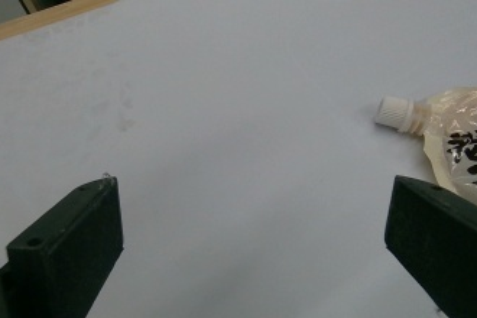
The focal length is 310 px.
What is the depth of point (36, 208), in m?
0.186
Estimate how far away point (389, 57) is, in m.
0.239
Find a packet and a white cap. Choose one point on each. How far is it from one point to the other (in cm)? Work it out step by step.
Packet: at (469, 120), depth ≈ 18.4 cm
White cap: at (395, 113), depth ≈ 18.8 cm
Gap across the image ≈ 4.2 cm
Depth gap = 18.8 - 18.4 = 0.4 cm
Straight-line distance = √(gap across the image² + depth gap²) = √(4.2² + 0.4²) = 4.2 cm
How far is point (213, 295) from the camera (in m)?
0.149
